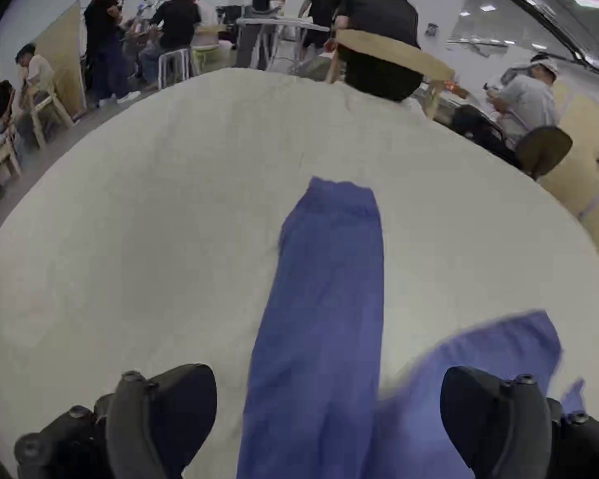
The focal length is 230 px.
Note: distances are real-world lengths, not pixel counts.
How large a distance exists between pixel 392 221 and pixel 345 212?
0.06 m

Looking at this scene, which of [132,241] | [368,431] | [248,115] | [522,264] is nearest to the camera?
[368,431]

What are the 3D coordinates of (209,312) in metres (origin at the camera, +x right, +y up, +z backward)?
(-0.068, -0.052, -0.160)

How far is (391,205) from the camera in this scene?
0.27m

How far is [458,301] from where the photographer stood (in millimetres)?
191

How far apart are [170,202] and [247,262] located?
0.385ft

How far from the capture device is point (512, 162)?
0.95 m

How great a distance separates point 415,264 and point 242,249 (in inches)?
6.63

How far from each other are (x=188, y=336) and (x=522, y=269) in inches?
16.83

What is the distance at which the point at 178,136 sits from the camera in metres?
0.31

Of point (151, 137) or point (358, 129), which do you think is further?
point (358, 129)

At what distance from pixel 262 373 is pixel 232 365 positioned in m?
0.02

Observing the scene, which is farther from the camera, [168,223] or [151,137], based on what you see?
[151,137]

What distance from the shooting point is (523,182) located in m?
0.54

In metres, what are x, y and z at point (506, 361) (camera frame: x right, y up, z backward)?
(0.205, -0.121, -0.146)

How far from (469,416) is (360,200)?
23.5 centimetres

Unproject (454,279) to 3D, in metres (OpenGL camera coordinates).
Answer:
(0.166, -0.041, -0.208)

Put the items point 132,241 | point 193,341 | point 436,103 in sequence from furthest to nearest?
point 436,103, point 132,241, point 193,341

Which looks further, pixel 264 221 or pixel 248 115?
pixel 248 115

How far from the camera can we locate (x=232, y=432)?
0.11 meters

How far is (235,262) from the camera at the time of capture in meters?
0.19

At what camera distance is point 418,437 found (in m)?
0.11

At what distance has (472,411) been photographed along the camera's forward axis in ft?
0.17
